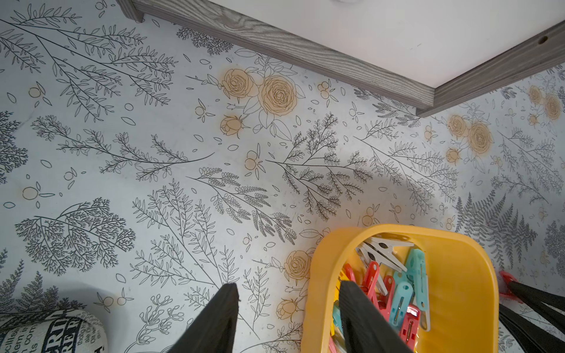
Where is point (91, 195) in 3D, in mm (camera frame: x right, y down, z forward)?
(-155, 14, 158)

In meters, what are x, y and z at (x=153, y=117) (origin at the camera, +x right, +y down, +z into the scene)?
(-0.115, -0.049, 0.172)

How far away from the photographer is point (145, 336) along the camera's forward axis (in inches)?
6.34

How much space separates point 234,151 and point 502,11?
217 millimetres

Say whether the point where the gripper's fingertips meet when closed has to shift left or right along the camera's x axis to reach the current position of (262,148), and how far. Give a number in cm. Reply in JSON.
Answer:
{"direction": "left", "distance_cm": 2.4}

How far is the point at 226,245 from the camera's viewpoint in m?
0.182

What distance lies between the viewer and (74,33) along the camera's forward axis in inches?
6.33

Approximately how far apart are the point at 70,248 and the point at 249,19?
22.5 cm

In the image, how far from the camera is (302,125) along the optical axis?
0.206m

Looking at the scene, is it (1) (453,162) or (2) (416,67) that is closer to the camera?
(2) (416,67)

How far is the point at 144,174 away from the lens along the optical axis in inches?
6.64

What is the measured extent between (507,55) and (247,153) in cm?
22.9

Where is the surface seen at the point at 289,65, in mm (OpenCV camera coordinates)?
(3, -109, 206)

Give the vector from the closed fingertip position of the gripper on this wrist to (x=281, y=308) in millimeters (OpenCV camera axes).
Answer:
(-5, 67, 95)

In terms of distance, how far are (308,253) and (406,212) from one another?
0.415 feet

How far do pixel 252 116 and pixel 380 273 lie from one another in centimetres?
20.3

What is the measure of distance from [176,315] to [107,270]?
2.52 inches

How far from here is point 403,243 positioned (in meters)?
0.212

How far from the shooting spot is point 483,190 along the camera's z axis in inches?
10.41

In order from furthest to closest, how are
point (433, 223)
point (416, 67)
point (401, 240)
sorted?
point (433, 223) → point (401, 240) → point (416, 67)

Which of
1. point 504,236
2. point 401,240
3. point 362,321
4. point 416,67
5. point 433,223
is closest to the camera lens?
point 362,321

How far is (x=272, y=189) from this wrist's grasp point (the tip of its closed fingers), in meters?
0.108

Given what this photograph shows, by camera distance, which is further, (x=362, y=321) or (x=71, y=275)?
(x=71, y=275)

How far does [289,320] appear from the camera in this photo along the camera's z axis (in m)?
0.191

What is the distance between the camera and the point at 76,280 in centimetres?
15.2

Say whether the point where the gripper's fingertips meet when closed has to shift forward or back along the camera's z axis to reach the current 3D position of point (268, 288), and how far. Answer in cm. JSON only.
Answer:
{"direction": "forward", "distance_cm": 9.3}

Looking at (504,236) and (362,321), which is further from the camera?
(504,236)
